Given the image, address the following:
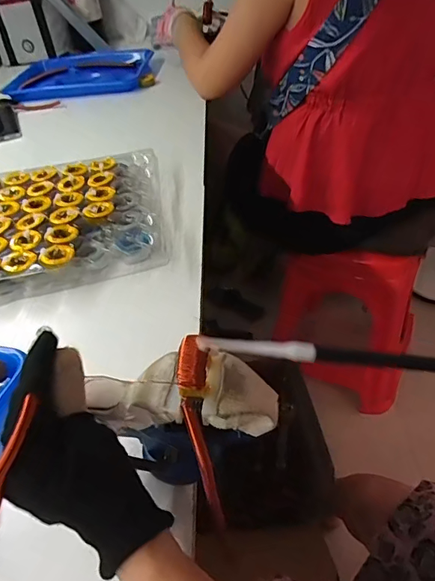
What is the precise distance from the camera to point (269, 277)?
1645mm

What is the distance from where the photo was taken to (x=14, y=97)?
1071 millimetres

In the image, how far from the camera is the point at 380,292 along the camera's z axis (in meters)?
1.05

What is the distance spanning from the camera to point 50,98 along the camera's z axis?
107.0 centimetres

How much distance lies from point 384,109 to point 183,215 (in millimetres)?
510

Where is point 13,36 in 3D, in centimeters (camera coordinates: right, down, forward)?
(-56.0, -68.8, 130.8)

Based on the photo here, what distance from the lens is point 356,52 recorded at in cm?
83.1

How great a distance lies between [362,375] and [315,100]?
2.328 ft

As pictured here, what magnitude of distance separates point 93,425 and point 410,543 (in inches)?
19.29

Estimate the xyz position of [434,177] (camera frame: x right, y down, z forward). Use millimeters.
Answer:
(469, -240, 1042)

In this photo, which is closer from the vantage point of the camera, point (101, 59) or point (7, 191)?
point (7, 191)

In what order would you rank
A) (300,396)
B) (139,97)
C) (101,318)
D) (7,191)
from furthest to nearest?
(139,97), (300,396), (7,191), (101,318)

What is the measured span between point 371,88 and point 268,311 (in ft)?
2.79

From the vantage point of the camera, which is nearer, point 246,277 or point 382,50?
point 382,50

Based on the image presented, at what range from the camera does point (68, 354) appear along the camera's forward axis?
290 millimetres

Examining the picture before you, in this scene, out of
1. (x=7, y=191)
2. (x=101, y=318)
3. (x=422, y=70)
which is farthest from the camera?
(x=422, y=70)

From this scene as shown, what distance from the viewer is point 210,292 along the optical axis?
5.188 feet

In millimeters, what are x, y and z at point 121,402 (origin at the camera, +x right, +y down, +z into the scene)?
(-69, 81, 320)

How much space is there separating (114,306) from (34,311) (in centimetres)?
9.6

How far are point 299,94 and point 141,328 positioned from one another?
59.4 cm

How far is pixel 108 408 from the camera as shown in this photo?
12.49 inches

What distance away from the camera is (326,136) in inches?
36.11

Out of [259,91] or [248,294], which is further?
[248,294]
